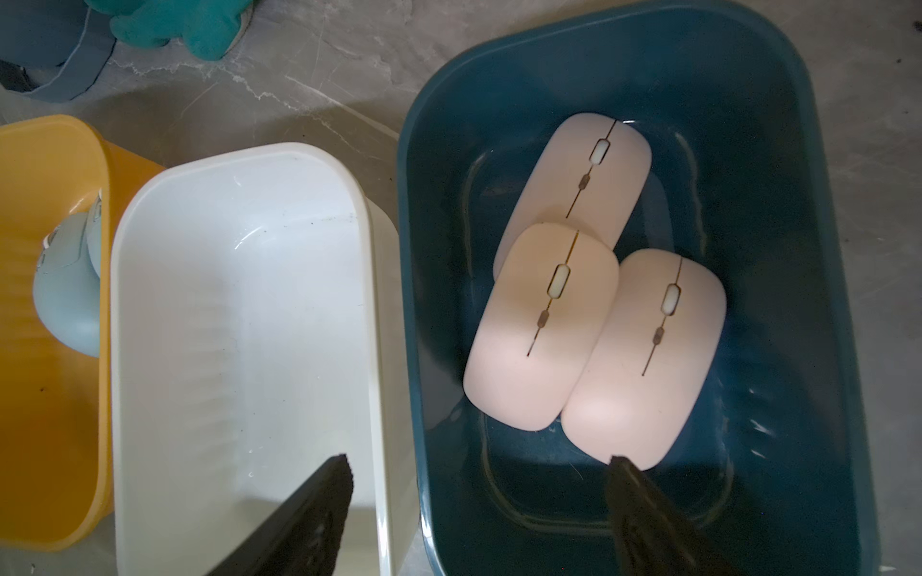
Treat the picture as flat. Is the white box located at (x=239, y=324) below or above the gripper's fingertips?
The white box located at (x=239, y=324) appears above the gripper's fingertips in the picture.
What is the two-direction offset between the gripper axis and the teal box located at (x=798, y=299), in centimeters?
The alignment correction needed for the teal box located at (x=798, y=299) in the tool frame is 12.9 cm right and 2.8 cm up.
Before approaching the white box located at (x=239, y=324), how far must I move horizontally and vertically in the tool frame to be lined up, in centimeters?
It's 17.1 cm left and 4.0 cm down in the gripper's frame.
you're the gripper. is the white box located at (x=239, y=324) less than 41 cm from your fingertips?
Yes
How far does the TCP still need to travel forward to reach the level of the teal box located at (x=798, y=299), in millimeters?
51 mm ahead.
